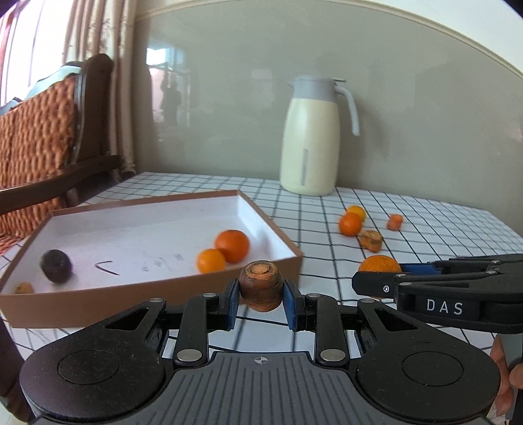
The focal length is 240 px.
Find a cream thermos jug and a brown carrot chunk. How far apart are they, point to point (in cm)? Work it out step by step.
Cream thermos jug: pixel (310, 137), depth ~ 48.4 cm
Brown carrot chunk: pixel (261, 289), depth ~ 13.7 cm
Offset in the image plane ~ 24.6 cm
Depth offset = 48.4 - 13.7 = 34.7 cm
Distance = sqrt(offset in the image plane**2 + depth offset**2) = sqrt(24.6**2 + 34.7**2) = 42.5 cm
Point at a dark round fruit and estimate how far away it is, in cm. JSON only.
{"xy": [56, 270], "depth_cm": 20.4}
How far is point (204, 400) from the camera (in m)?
0.044
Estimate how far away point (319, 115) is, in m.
0.466
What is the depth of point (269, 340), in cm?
19.1
